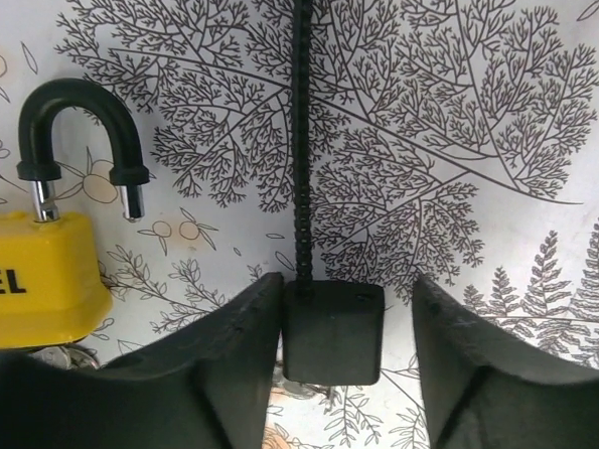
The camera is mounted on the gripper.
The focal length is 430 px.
Looking through the camera, pixel (223, 307) is about 110 mm away.
As far as I can tell, the yellow padlock seen at (8, 288) is 132 mm from the camera.
From the yellow padlock seen at (8, 288) to the black square block seen at (333, 328) it is 94 mm.
The range from the camera to the black square block seen at (333, 328) is 137 mm.
Taking depth into account, pixel (422, 88) and pixel (22, 287) are 128 mm apart.
Taking depth into account, pixel (144, 264) and pixel (587, 89) are 152 mm apart.
